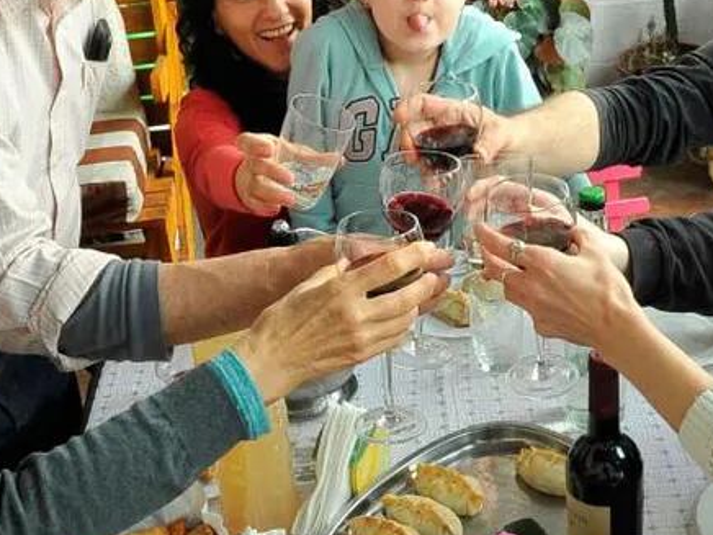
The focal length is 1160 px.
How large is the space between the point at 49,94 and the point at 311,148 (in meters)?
0.44

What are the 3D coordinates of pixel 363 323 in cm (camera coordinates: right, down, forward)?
(1, 6, 134)

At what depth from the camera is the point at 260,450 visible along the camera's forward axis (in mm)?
1368

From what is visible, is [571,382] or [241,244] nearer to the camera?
[571,382]

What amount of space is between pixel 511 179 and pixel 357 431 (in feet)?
1.26

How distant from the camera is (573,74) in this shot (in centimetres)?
402

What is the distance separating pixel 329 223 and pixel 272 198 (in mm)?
448

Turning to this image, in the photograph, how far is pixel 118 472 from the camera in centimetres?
120

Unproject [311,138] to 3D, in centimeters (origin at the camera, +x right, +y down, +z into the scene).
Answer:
(-7, -21, 191)

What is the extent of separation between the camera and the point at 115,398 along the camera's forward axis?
1.73 metres

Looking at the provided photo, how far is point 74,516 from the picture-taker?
1.19 metres

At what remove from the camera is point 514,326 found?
162 centimetres

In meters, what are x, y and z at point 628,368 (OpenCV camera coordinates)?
(0.29, 0.11, 1.23)

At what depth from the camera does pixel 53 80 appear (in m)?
1.95

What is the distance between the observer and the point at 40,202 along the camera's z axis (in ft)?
6.37

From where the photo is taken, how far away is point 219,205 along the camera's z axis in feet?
7.68

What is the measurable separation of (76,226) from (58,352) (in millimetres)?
462

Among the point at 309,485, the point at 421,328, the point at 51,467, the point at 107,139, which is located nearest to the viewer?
the point at 51,467

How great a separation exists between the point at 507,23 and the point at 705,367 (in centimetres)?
245

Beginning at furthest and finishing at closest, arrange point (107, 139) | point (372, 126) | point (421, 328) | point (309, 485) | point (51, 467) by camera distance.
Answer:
point (107, 139) > point (372, 126) > point (421, 328) > point (309, 485) > point (51, 467)

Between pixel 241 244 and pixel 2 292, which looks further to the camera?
pixel 241 244

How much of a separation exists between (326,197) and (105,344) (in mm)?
781

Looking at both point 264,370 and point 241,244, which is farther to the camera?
point 241,244
